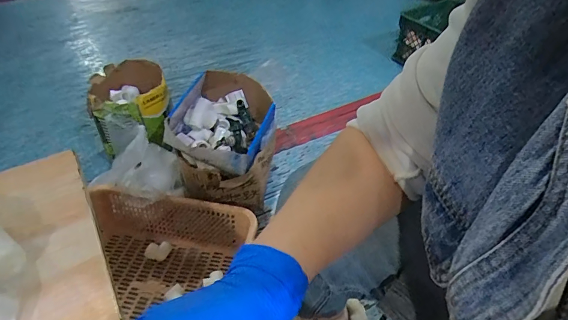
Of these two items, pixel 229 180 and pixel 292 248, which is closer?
pixel 292 248

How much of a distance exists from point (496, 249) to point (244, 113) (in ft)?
2.60

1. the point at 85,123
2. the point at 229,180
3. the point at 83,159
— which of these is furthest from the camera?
the point at 85,123

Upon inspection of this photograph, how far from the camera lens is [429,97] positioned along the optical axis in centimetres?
27.9

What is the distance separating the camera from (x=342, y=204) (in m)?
0.29

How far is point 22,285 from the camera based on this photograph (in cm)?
31.3

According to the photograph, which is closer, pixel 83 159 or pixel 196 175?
pixel 196 175

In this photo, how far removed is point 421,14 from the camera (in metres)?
1.45

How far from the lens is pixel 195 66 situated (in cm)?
180.3

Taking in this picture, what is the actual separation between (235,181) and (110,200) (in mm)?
320

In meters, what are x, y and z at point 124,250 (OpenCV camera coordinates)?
(-0.400, 0.227, 0.911)

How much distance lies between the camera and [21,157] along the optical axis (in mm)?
1224

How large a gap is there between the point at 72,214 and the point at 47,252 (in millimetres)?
47

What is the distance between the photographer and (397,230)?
0.38m

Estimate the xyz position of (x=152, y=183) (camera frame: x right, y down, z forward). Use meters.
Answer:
(-0.336, 0.061, 0.929)

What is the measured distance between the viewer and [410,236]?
0.38 metres

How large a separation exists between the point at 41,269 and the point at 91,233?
0.166 ft

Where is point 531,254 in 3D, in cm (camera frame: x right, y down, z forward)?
(11.4, 4.4, 16.8)

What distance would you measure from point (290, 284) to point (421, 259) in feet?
0.62

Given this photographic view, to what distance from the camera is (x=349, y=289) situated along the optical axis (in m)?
0.43

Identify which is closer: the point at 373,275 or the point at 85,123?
the point at 373,275

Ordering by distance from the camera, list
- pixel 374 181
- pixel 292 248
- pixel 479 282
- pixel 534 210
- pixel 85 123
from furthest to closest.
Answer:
pixel 85 123 > pixel 374 181 > pixel 292 248 > pixel 479 282 > pixel 534 210

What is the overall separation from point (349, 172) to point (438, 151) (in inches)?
3.69
